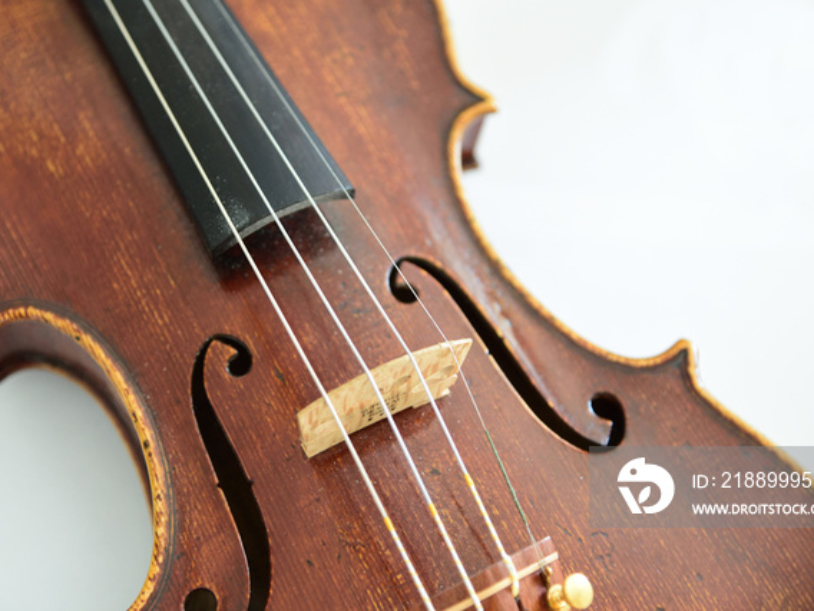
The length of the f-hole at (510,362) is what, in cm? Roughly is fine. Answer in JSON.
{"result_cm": 7}
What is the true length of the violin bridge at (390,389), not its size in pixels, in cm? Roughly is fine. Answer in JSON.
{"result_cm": 4}
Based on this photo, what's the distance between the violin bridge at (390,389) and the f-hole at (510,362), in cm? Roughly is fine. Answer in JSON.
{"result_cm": 4}
